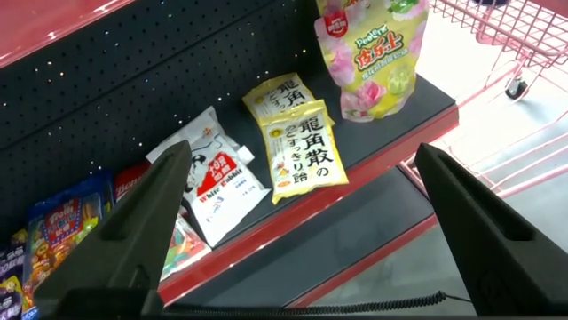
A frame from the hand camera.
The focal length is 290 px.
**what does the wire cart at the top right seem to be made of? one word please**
metal

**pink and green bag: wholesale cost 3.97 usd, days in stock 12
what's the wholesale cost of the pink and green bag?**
the pink and green bag has a wholesale cost of 3.97 usd.

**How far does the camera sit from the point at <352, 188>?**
~20.7 in

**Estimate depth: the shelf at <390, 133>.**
~21.0 in

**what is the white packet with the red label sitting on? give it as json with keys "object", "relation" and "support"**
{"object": "white packet", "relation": "on", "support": "dark shelf"}

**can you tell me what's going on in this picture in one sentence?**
a black two-fingered gripper is facing a store display with red edging and colorful bagged snacks or sweets, with a pink wire cart off to the right.

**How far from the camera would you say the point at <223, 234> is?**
~19.6 in

